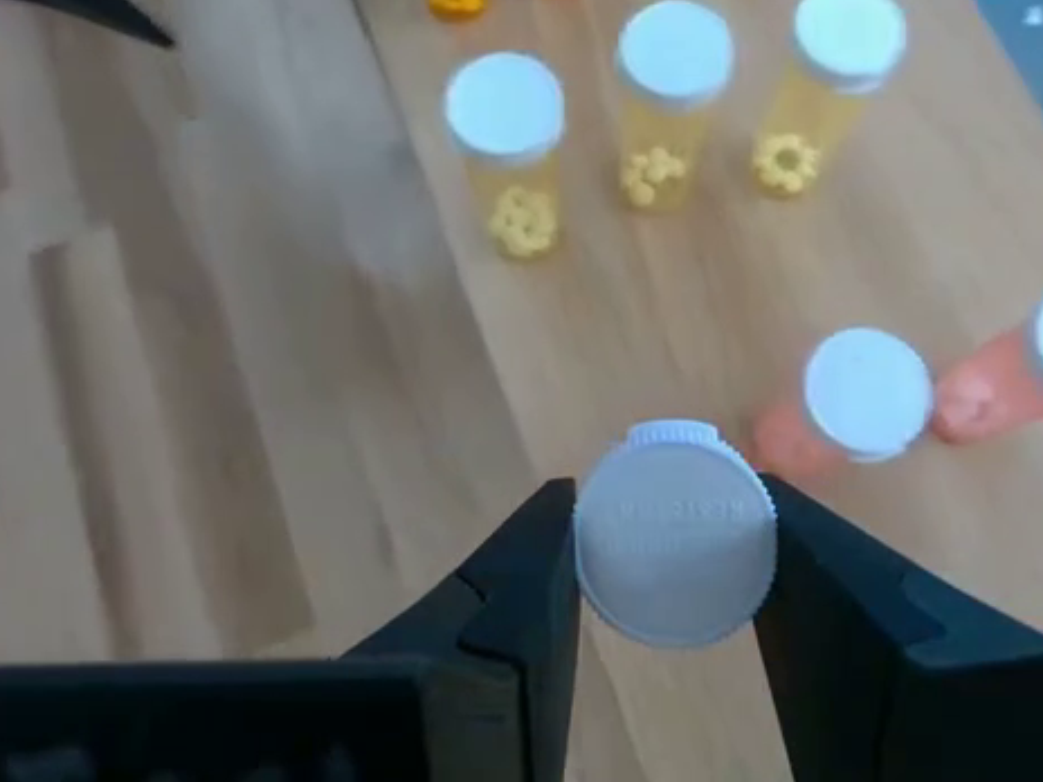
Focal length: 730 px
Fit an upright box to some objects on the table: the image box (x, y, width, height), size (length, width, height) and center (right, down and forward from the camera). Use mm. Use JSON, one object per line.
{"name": "yellow pill bottle", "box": [443, 52, 121, 206], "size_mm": [26, 24, 63], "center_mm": [-2, -57, 194]}
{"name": "yellow pill bottle", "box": [616, 0, 119, 211], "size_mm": [26, 25, 63], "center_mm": [38, -72, 194]}

